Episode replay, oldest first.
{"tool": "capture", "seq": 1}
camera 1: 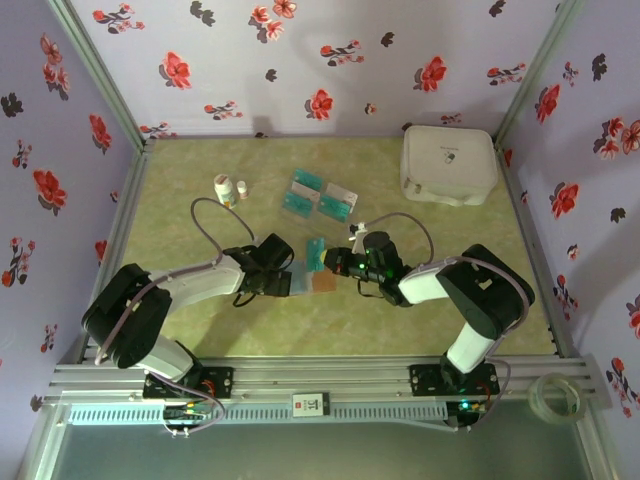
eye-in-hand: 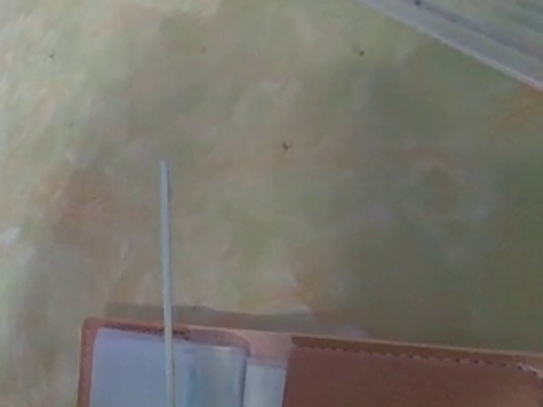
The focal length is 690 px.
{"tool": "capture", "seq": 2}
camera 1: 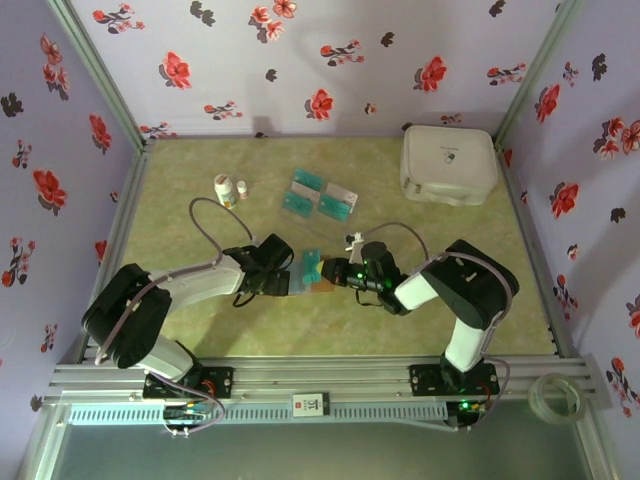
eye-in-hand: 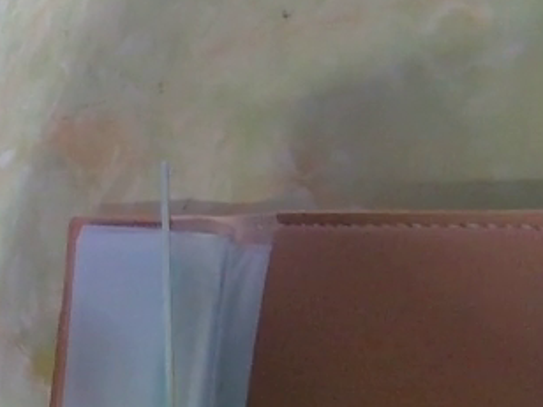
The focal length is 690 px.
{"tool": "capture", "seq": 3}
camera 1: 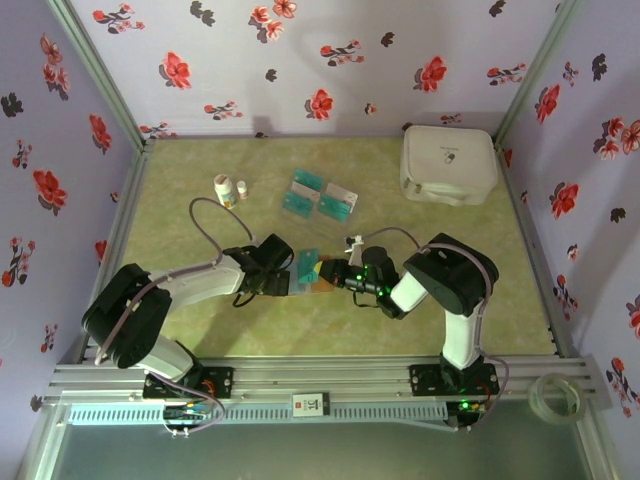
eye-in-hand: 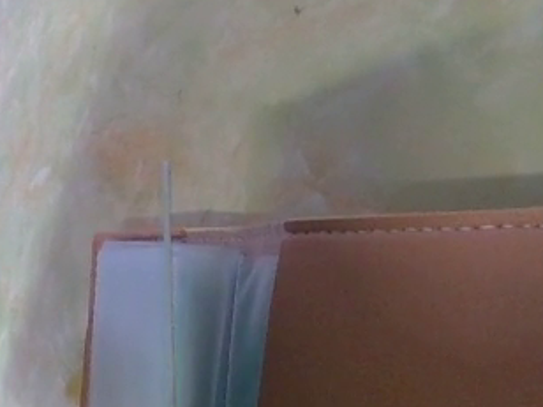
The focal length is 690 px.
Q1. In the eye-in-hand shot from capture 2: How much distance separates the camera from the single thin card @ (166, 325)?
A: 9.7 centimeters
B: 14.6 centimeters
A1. B

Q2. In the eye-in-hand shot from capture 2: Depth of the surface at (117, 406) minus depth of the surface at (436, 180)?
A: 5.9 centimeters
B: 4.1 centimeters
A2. B

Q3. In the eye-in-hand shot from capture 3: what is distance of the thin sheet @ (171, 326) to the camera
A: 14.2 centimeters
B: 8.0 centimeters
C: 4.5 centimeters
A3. A

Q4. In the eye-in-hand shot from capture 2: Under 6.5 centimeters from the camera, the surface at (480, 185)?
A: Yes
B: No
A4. B

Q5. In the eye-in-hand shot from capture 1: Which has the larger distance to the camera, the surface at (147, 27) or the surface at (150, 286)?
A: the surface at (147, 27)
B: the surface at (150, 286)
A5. A

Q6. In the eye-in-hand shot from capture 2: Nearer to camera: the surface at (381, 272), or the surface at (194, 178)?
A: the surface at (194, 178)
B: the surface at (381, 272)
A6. B

